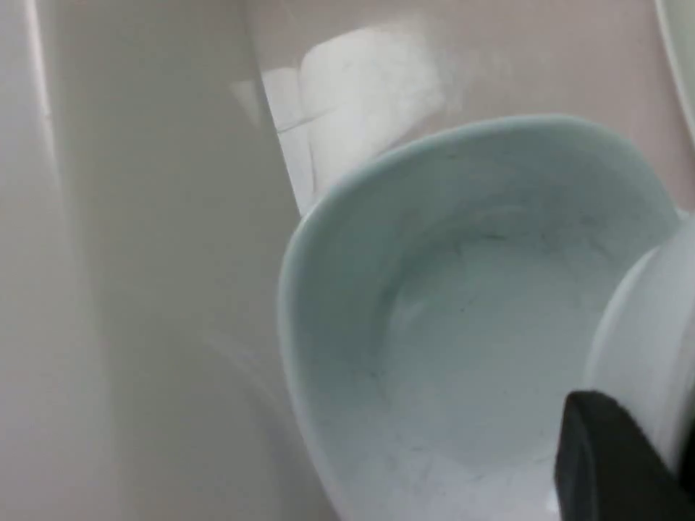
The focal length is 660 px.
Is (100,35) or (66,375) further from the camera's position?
(100,35)

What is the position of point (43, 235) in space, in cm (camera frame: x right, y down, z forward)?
(-5.3, -0.4, 11.7)

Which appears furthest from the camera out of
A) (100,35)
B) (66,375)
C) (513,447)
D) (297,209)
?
(297,209)

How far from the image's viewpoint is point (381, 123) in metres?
0.259

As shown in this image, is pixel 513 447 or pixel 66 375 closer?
pixel 66 375

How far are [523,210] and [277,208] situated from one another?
0.086m

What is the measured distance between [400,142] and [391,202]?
0.066 meters

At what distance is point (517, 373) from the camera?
20.3cm

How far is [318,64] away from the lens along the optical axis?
0.900ft

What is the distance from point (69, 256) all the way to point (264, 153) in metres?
0.135

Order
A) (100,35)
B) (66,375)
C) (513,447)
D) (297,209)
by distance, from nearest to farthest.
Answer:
1. (66,375)
2. (100,35)
3. (513,447)
4. (297,209)

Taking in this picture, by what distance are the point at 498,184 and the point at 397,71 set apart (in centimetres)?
8.7

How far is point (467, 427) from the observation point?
20.1 cm

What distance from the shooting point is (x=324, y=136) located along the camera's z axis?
10.39 inches

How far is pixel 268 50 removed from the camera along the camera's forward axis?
0.926 ft

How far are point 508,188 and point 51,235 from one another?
0.132 m

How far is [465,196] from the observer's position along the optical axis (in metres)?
0.202

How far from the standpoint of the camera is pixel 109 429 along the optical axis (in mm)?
110

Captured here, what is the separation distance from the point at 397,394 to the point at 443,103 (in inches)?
4.59

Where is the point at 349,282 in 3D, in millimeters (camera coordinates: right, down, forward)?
(1, 7, 200)

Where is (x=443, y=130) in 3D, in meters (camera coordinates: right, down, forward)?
(0.037, -0.050, 0.252)

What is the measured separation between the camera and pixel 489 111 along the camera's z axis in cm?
25.0

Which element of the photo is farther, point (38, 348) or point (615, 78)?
point (615, 78)
